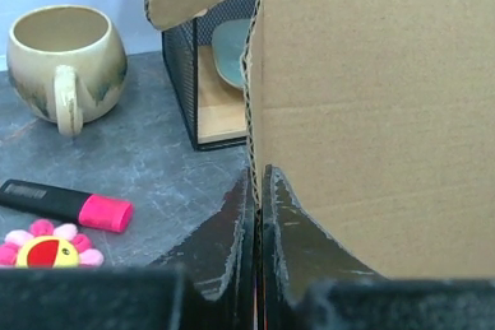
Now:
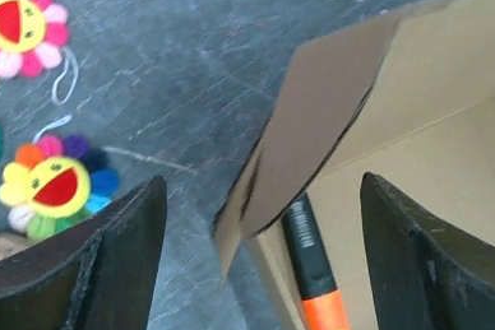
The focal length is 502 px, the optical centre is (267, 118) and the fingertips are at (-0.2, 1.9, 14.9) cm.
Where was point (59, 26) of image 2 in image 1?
[91, 267]
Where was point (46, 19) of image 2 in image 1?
[80, 260]
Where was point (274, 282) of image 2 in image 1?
out of view
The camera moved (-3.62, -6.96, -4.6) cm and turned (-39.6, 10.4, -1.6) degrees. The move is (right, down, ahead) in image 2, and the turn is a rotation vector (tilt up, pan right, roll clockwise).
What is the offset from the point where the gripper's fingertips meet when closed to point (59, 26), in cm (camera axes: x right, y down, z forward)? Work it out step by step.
Match in image 1: (91, 267)
Lens distortion: small
Corrected for the turn = (91, 267) rotated by (39.6, -10.4, 1.6) degrees = (-34, -107)
Disparity in y = -107 - 26 = -133 px
Pixels from centre = -107 - 118 = -225 px
Depth = (focal length * move down - pixels from centre * move ahead) / disparity = (502 * (-6.96) - (-225) * (-4.6)) / (-133) = (-3493.92 - 1035) / (-133) = -4528.92 / (-133) = 34.1 cm
Right of the camera ~ -14.2 cm
Down from the camera ~ -6.4 cm
Offset = (right, down, depth) - fingertips = (-14.2, -6.4, 34.1) - (-0.2, 1.9, 14.9) = (-14.0, -8.3, 19.2) cm
Would the fingertips close on that exact spot? no
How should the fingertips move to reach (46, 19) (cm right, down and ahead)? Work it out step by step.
Match in image 1: (80, 260)
Lens distortion: small
Corrected for the turn = (80, 260) rotated by (39.6, -10.4, 1.6) degrees = (-50, -116)
Disparity in y = -116 - 19 = -135 px
Pixels from centre = -116 - 118 = -234 px
Depth = (focal length * move down - pixels from centre * move ahead) / disparity = (502 * (-6.96) - (-234) * (-4.6)) / (-135) = (-3493.92 - 1076.4) / (-135) = -4570.32 / (-135) = 33.9 cm
Right of the camera = (x - centre x) * depth / focal length = (46 - 267) * 33.9 / 502 = -14.9 cm
Down from the camera = (y - centre y) * depth / focal length = (19 - 118) * 33.9 / 502 = -6.7 cm
Offset = (right, down, depth) - fingertips = (-14.9, -6.7, 33.9) - (-0.2, 1.9, 14.9) = (-14.7, -8.6, 19.0) cm
Would the fingertips close on that exact spot? no
